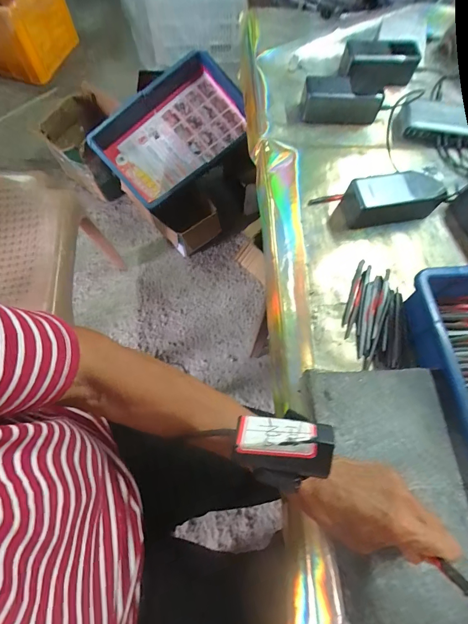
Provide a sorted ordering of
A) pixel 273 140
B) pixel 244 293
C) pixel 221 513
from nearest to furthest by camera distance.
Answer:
pixel 273 140 < pixel 221 513 < pixel 244 293

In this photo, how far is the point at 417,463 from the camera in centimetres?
32.1

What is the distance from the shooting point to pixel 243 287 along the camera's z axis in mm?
1029

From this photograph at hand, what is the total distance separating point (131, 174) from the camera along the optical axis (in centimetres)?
97.6

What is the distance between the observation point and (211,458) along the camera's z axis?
45.6 centimetres

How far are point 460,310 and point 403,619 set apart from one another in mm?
323

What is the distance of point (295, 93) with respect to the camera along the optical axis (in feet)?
1.913

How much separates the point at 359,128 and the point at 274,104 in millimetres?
157

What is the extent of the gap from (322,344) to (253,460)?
0.715 feet

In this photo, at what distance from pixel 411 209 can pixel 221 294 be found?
25.24 inches

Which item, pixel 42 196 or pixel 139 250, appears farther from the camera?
pixel 139 250

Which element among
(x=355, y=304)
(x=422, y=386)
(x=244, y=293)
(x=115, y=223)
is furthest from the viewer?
(x=115, y=223)

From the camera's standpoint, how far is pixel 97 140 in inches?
36.63

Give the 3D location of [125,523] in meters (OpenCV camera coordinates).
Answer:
(-0.099, 0.194, 0.298)

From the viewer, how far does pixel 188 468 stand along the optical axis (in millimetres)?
451

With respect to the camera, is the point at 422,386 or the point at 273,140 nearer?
the point at 422,386

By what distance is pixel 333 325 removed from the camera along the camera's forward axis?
1.403ft

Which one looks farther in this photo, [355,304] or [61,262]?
[61,262]

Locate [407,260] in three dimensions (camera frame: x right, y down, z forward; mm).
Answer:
(246, -73, 461)

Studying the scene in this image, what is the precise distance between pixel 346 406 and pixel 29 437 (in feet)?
0.928

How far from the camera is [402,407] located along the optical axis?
340 mm

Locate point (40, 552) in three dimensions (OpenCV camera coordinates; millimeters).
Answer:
(-124, 155, 209)

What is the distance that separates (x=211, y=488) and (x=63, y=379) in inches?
11.89
